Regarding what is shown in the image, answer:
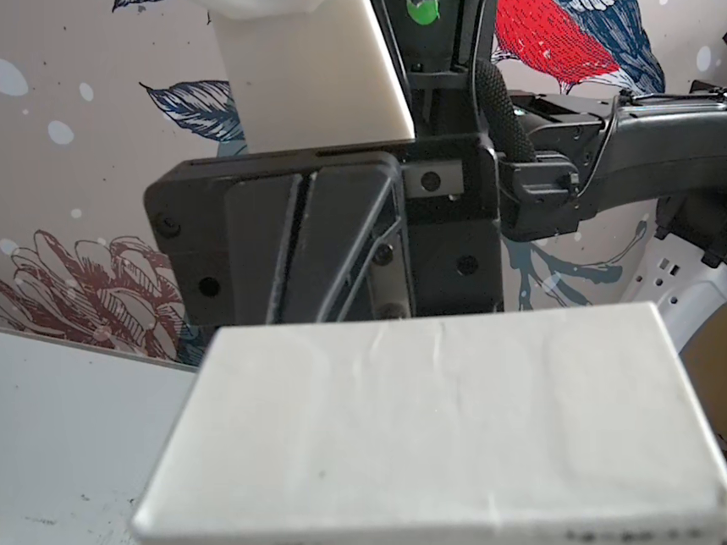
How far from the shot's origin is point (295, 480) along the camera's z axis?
71 mm

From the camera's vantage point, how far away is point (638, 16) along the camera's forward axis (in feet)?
2.041

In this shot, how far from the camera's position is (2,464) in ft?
1.661

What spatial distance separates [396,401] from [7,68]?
0.680 metres

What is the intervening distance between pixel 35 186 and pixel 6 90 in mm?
93

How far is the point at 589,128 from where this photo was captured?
0.275 m

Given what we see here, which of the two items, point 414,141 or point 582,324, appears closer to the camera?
point 582,324

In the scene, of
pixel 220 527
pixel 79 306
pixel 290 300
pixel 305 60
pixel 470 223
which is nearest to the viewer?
pixel 220 527

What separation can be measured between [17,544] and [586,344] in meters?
0.492

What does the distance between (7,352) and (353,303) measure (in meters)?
0.601

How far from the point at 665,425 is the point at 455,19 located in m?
0.192

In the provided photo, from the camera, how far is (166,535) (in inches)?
2.74

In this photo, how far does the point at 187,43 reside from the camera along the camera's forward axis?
616mm

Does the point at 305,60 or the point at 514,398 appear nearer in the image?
the point at 514,398

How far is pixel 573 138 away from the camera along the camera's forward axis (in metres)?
0.273

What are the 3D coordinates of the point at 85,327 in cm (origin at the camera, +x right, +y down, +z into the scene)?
(-32.5, 6.1, 74.0)

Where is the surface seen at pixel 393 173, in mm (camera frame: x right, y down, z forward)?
(9, -25, 154)

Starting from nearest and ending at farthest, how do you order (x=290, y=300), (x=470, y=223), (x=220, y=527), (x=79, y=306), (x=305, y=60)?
1. (x=220, y=527)
2. (x=290, y=300)
3. (x=305, y=60)
4. (x=470, y=223)
5. (x=79, y=306)

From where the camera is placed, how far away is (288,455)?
74 mm

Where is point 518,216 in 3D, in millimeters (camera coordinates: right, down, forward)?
(74, -25, 258)

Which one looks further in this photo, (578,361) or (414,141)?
(414,141)

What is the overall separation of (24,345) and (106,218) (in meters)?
0.148

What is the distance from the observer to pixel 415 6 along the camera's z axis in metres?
0.213
